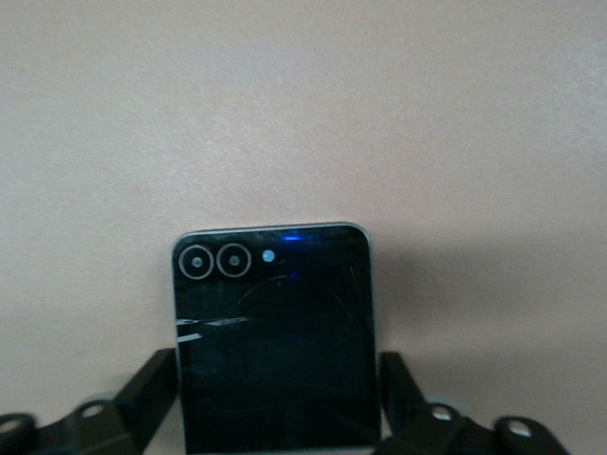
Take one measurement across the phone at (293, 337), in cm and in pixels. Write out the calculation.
Real size ≈ 6.9 cm
Endpoints: (177, 345), (373, 333)
Size in pixels = √((373 - 177)² + (345 - 333)²) = 196 px
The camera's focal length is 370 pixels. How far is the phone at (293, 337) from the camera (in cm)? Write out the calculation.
Depth = focal length × real size / size in pixels = 370 × 6.9 / 196 = 13.0 cm
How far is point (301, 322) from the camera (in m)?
0.13
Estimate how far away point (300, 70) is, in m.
0.14
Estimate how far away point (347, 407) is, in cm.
12.9
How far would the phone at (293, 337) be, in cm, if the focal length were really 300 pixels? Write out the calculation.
Depth = focal length × real size / size in pixels = 300 × 6.9 / 196 = 10.6 cm
